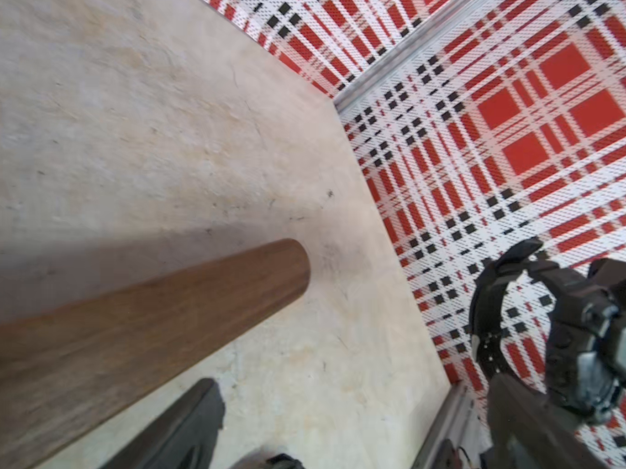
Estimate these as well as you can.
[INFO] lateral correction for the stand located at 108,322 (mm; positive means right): -101
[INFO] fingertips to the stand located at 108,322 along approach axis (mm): 34
